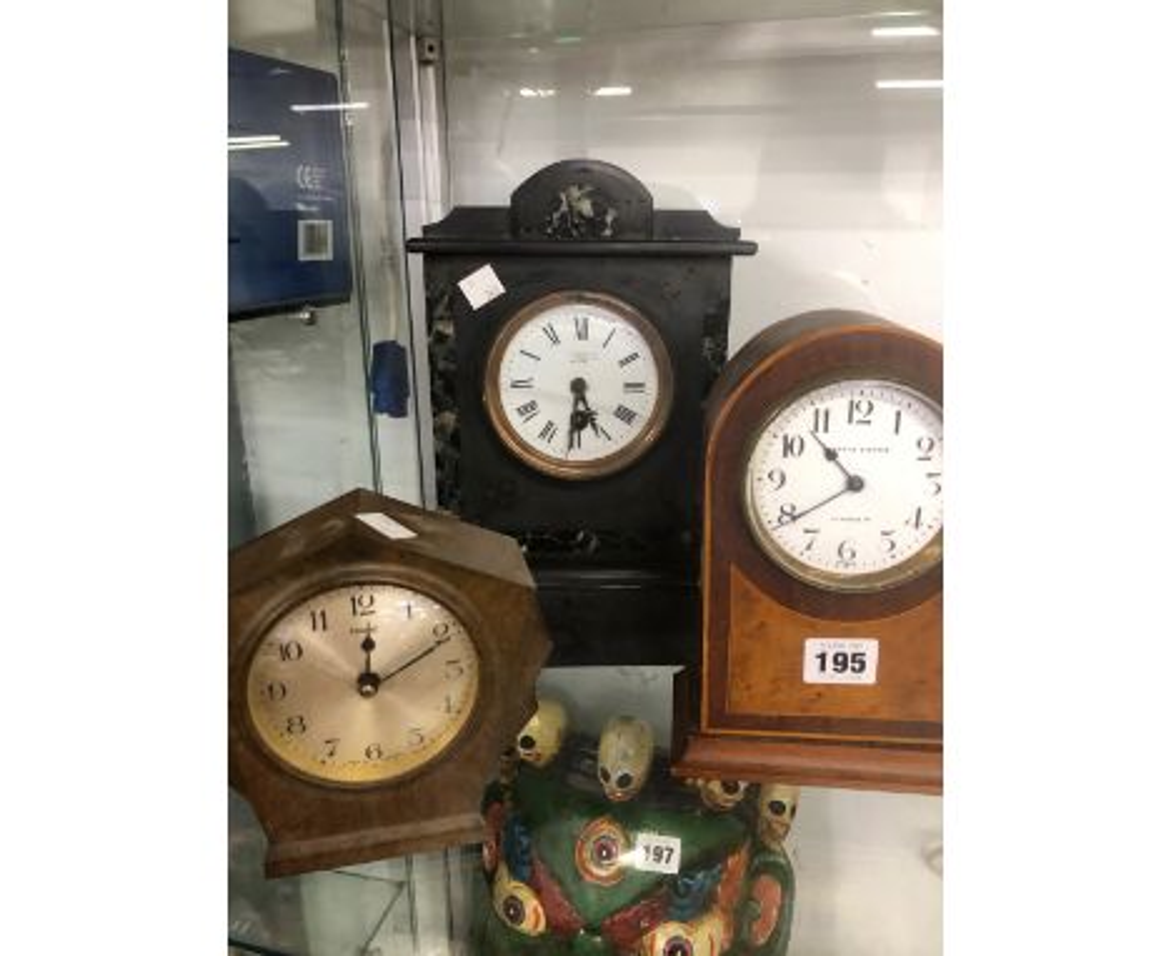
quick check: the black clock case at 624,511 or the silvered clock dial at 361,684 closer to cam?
The silvered clock dial is closer to the camera.

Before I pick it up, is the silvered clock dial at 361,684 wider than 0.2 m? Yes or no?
No.

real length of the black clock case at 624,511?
around 0.258 m

